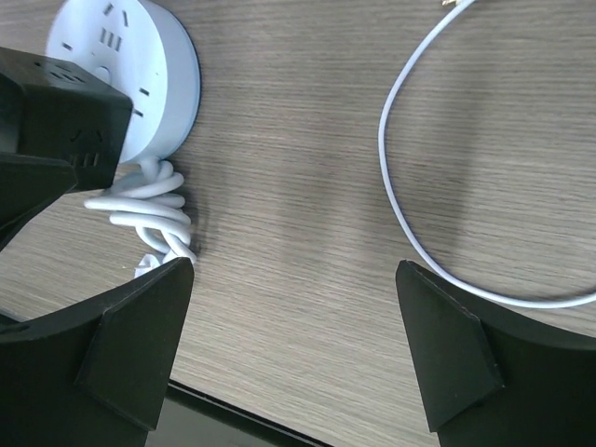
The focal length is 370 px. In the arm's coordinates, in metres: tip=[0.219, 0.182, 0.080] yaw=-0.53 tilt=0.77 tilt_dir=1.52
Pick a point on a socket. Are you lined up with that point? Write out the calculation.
Socket: at (140, 65)
Where the gripper would land if it went straight down: (341, 232)
Offset right in the picture ≈ -0.108 m
Offset up in the picture ≈ 0.092 m
Picture right, in the arm's axes = (cos(yaw), sin(yaw)) = (cos(-0.53), sin(-0.53)) = (0.863, -0.506)
Picture up, in the arm's axes = (-sin(yaw), cos(yaw)) = (0.506, 0.863)
Move = offset right * picture right + offset up * picture up = -0.108 * (0.863, -0.506) + 0.092 * (0.506, 0.863) = (-0.047, 0.134) m
Goal = tip + move = (0.219, 0.182) + (-0.047, 0.134) = (0.172, 0.316) m
Length of the move = sqrt((-0.047)^2 + 0.134^2) = 0.142 m
Lined up (within 0.02 m)? 0.142 >= 0.02, so no
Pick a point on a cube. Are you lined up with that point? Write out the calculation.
Cube: at (65, 112)
Where the gripper would land if it went straight down: (341, 232)
Offset right in the picture ≈ -0.116 m
Offset up in the picture ≈ 0.064 m
Picture right, in the arm's axes = (cos(yaw), sin(yaw)) = (cos(-0.53), sin(-0.53)) = (0.863, -0.506)
Picture up, in the arm's axes = (-sin(yaw), cos(yaw)) = (0.506, 0.863)
Move = offset right * picture right + offset up * picture up = -0.116 * (0.863, -0.506) + 0.064 * (0.506, 0.863) = (-0.068, 0.114) m
Goal = tip + move = (0.219, 0.182) + (-0.068, 0.114) = (0.151, 0.296) m
Length of the move = sqrt((-0.068)^2 + 0.114^2) = 0.133 m
Lined up (within 0.02 m)? 0.133 >= 0.02, so no
